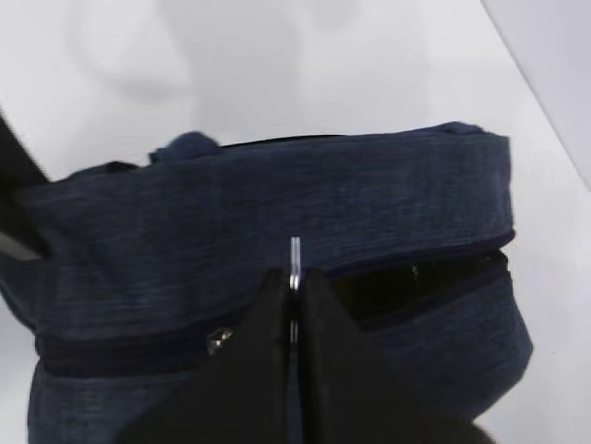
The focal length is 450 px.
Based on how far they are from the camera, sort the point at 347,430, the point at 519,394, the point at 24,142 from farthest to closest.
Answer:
the point at 519,394
the point at 24,142
the point at 347,430

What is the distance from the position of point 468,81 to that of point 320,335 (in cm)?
41.0

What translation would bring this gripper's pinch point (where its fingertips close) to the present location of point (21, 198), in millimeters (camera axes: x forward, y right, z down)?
(12, -79, -27)

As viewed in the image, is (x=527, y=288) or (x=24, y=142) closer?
(x=24, y=142)

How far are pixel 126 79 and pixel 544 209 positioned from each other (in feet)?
1.276

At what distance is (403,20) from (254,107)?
0.171 meters

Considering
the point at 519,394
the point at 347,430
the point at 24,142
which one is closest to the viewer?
the point at 347,430

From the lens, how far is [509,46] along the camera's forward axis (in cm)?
44.6

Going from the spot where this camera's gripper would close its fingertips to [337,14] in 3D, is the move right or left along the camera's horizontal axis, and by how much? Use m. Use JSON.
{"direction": "right", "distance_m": 0.038}

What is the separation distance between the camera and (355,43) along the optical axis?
415 mm

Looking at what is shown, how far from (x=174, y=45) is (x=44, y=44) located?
0.310 ft

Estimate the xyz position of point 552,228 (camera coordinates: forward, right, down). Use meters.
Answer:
(0.431, 0.241, 0.023)

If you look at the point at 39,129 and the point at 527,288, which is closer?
the point at 39,129

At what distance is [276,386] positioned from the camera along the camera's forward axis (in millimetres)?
69

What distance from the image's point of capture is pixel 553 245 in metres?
0.428

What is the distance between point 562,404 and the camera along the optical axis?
403 mm

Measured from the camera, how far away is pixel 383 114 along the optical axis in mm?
410

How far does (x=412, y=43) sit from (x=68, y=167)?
0.317m

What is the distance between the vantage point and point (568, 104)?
42.7 centimetres

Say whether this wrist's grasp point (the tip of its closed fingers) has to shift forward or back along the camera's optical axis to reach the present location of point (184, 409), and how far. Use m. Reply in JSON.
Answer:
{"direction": "back", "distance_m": 0.059}

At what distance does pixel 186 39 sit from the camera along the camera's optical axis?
37.8 centimetres

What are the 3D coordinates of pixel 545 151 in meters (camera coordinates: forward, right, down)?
(0.442, 0.240, -0.052)

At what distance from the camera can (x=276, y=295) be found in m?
0.100

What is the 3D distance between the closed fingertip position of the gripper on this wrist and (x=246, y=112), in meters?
0.280

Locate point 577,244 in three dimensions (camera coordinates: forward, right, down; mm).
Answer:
(435, 267, 38)

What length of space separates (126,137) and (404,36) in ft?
0.873
